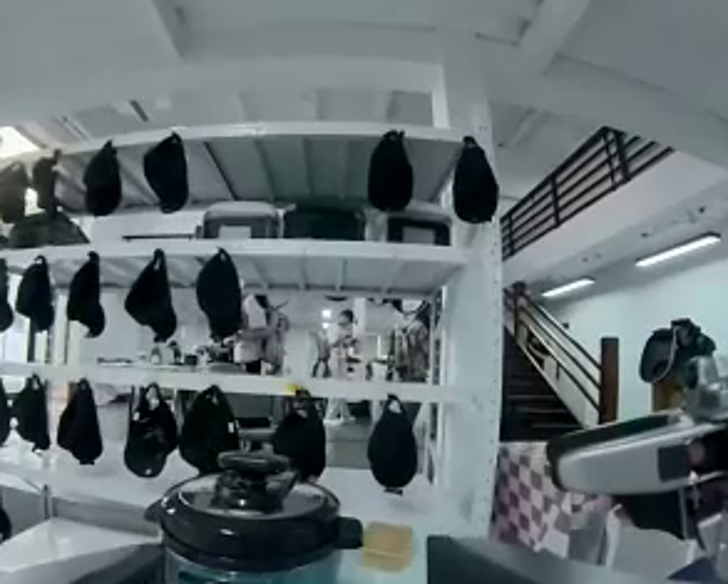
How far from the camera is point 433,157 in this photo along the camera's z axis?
140.8 cm

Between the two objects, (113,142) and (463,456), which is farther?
(463,456)

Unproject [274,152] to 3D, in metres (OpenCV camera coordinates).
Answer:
(-0.329, -0.543, 1.407)

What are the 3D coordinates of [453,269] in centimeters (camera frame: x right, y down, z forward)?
(30.2, -7.9, 129.2)

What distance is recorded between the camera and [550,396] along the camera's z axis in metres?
4.55

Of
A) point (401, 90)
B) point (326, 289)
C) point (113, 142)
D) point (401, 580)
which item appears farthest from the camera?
point (401, 90)

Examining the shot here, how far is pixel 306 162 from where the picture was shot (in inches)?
58.17

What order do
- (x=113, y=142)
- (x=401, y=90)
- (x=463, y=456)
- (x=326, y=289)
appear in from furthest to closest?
(x=401, y=90) → (x=326, y=289) → (x=463, y=456) → (x=113, y=142)

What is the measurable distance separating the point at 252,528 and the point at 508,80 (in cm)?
237.0

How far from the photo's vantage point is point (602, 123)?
2066 millimetres

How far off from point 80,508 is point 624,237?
5448 millimetres

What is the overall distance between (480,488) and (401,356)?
312.9 cm

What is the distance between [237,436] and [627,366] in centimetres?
485.3

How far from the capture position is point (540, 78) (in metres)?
2.04

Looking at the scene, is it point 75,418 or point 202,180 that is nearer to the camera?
point 75,418

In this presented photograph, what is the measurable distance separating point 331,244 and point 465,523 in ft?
3.16

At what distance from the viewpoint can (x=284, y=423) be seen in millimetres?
1004

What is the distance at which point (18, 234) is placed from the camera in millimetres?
1141

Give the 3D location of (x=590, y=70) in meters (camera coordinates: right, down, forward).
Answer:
(1.389, -1.369, 2.079)

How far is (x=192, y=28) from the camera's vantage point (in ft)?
6.04

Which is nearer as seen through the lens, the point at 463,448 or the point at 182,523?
the point at 182,523

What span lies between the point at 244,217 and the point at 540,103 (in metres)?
1.76

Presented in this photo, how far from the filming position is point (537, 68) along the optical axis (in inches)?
78.05
